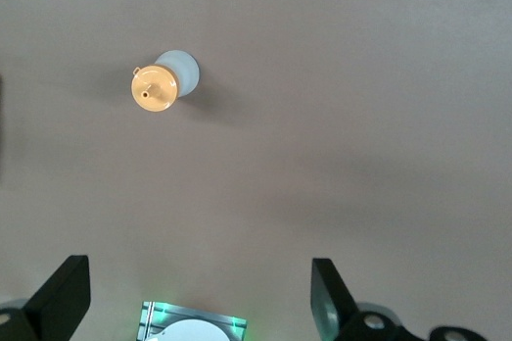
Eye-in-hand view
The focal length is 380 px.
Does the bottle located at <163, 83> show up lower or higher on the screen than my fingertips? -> Higher
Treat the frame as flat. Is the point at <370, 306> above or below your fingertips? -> Below
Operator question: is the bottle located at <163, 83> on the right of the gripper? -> No
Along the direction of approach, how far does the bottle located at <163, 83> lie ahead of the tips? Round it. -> 28 centimetres
